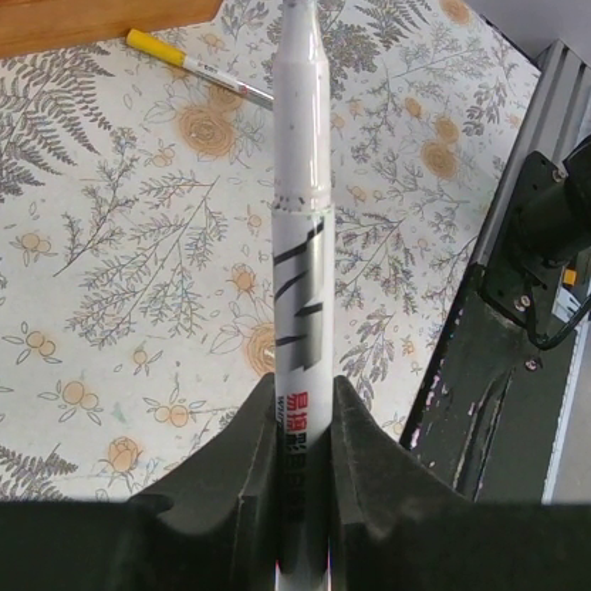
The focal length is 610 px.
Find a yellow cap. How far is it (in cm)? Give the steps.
Pixel: (142, 41)
Opposite edges: (128, 36), (183, 59)
Apparent size = sqrt((183 - 128)^2 + (59 - 36)^2) = 60 px
True size: about 4.1 cm
Distance from the camera = focal length * true size / apparent size = 610 * 4.1 / 60 = 41.7 cm
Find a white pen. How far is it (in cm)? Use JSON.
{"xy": [301, 212], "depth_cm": 9.2}
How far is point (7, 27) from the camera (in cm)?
37.2
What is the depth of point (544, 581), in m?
0.032
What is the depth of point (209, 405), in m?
0.374
